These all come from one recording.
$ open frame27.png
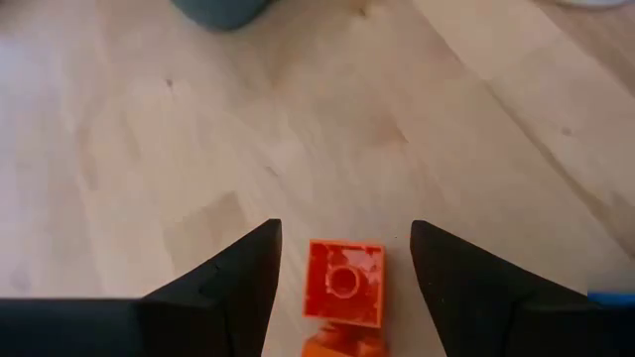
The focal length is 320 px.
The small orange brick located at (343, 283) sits 13 centimetres from the camera.
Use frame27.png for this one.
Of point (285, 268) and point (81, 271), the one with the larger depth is point (81, 271).
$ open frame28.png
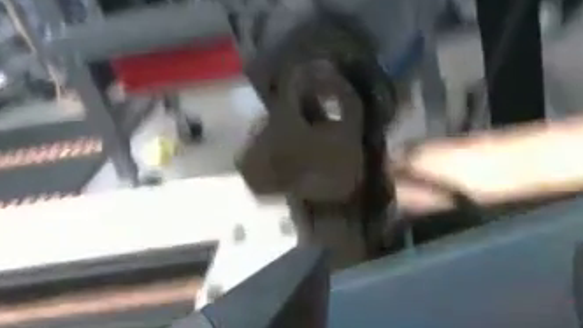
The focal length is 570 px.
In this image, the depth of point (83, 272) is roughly 38 centimetres.
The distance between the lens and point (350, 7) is 22 centimetres.
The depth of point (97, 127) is 219 centimetres.
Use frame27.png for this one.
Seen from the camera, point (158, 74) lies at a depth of 21 centimetres.
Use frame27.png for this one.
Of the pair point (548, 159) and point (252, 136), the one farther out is point (252, 136).
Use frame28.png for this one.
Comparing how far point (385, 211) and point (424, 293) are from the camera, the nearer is point (424, 293).
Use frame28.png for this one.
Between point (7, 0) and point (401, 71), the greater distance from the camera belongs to point (7, 0).
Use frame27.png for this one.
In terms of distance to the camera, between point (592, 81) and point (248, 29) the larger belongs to point (248, 29).
